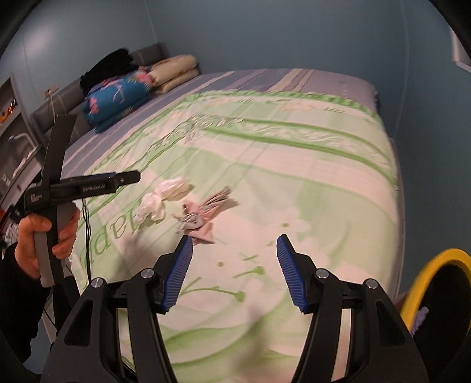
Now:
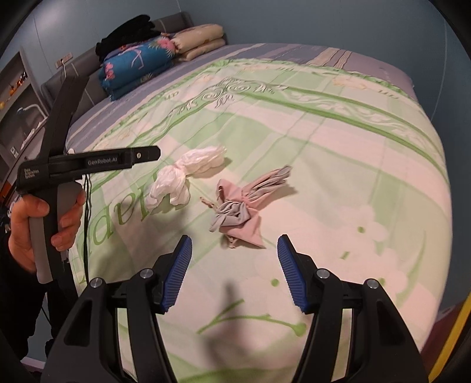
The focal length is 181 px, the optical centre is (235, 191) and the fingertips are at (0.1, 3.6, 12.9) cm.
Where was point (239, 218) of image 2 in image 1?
[196, 224]
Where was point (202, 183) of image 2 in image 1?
[173, 204]
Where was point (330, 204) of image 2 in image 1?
[263, 210]
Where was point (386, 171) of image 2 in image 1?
[313, 179]
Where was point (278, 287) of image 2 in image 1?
[223, 267]
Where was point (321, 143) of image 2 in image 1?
[262, 165]
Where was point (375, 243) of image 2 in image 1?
[297, 233]
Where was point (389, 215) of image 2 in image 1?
[312, 212]
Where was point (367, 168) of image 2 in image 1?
[296, 179]
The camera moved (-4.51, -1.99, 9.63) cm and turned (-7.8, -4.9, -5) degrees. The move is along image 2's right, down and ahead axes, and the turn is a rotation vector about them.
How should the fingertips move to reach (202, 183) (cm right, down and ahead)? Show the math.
Match in image 1: (173, 204)
Lens distortion: too large to triangulate
Depth ≈ 26.6 cm
Right of the camera ≈ -5.0 cm
Down from the camera ≈ -1.1 cm
From the fingertips = (right, down, depth) - fingertips = (-5.0, -1.1, 26.6) - (0.1, 3.6, 12.9) = (-5.1, -4.7, 13.7) cm
If I closed now, would that point be between the fingertips? no
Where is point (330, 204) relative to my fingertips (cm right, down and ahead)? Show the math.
Match in image 1: (263, 210)
Lens distortion: too large to triangulate
Depth ≈ 19.6 cm
Right of the camera ≈ 11.4 cm
Down from the camera ≈ 1.6 cm
From the fingertips = (right, down, depth) - fingertips = (11.4, 1.6, 19.6) - (0.1, 3.6, 12.9) = (11.3, -2.0, 6.7) cm
If I closed now, would that point be between the fingertips? no
